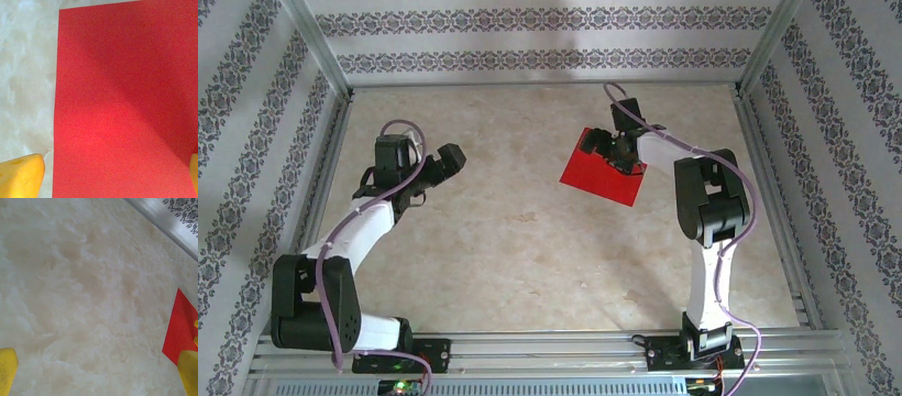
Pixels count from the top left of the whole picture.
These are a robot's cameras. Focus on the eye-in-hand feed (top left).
Compute the left/right, up/down and forward/back components of the move to the sheet near (x=149, y=83), in the hand frame. A rough figure will do. Tell me briefly. 0.02m right, 0.04m up and 0.03m forward.
